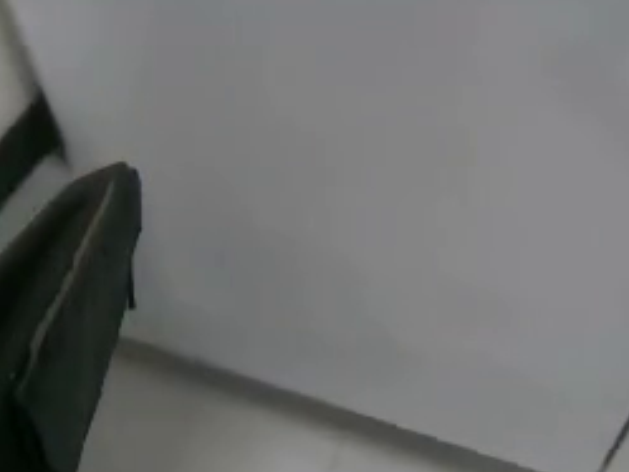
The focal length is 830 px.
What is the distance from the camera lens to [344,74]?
0.40 metres

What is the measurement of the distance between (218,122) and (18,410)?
1.258 ft

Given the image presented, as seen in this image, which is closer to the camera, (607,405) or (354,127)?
(354,127)

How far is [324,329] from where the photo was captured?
1.897ft

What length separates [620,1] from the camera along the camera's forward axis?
0.31m

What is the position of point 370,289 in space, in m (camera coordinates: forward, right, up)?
(0.521, 0.037, -0.033)

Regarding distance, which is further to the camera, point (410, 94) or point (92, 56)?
point (92, 56)

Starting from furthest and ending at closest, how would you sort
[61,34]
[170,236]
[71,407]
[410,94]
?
1. [170,236]
2. [61,34]
3. [410,94]
4. [71,407]

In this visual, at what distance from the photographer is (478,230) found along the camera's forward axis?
1.439 ft

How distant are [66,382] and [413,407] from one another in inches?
21.03

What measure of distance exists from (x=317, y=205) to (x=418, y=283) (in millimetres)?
78

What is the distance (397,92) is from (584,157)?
9.3 cm

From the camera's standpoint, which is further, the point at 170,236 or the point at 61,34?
the point at 170,236

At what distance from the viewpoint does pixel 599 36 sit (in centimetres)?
32.3

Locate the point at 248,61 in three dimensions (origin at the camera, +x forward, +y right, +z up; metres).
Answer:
(0.416, -0.031, 0.088)

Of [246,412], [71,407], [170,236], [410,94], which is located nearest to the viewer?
[71,407]

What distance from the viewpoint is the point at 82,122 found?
1.686 ft

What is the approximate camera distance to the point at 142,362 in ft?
2.68

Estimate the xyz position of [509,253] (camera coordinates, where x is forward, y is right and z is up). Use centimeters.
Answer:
(44.1, 10.7, -0.9)

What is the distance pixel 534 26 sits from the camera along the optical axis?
332 mm

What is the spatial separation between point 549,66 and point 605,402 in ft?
0.84

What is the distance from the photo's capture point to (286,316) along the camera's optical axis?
23.02 inches

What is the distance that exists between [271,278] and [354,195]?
123 mm
